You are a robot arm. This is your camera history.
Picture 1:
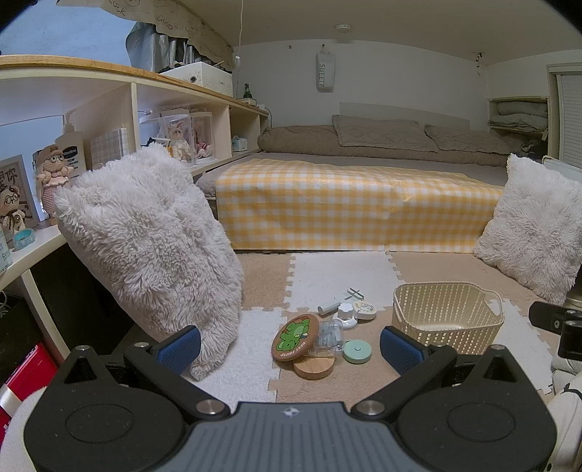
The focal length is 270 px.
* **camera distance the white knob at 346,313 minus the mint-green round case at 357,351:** 6.9 cm
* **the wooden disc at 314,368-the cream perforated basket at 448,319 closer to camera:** The wooden disc
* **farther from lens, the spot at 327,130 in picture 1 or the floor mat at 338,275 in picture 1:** The spot at 327,130 in picture 1
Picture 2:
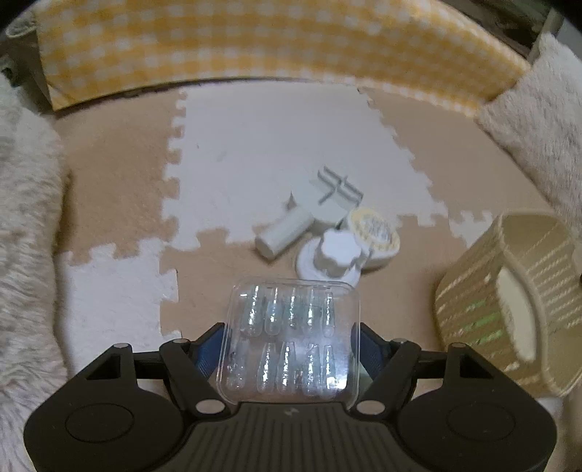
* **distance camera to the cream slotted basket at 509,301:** 11.8 cm
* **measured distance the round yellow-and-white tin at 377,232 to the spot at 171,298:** 16.3 cm
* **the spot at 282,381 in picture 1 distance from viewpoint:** 39.3 cm
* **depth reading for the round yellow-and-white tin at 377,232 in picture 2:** 20.6 cm
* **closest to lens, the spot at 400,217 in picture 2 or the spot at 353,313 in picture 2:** The spot at 353,313 in picture 2
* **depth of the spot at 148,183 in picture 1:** 35.7 cm
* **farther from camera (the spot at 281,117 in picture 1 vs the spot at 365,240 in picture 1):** The spot at 281,117 in picture 1
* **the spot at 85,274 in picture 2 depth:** 17.2 cm
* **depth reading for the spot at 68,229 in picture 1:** 23.8 cm
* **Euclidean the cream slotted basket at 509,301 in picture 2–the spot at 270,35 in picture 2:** 40.1 cm
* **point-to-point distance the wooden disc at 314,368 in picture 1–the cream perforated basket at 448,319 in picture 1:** 28.7 cm
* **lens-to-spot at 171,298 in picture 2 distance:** 17.9 cm
